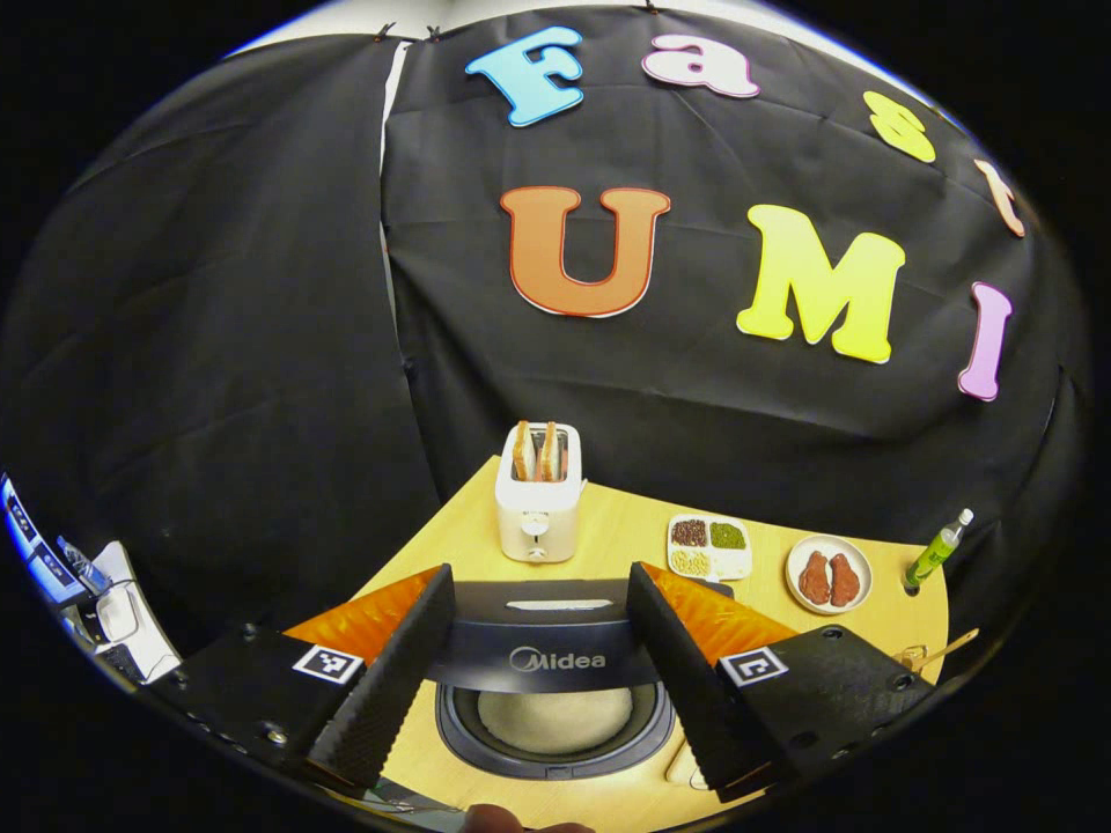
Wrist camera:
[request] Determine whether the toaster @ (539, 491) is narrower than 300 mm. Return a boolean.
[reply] true
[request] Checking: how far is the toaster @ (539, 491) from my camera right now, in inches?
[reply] About 19.1 in from the camera.
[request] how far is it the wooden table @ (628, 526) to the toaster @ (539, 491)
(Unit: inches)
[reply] My estimate is 8.9 in.
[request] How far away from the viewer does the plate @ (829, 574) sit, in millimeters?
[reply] It's roughly 466 mm from the lens.
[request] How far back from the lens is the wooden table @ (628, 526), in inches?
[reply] Its depth is about 24.3 in.
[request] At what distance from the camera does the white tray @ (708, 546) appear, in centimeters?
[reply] Approximately 56.0 cm.
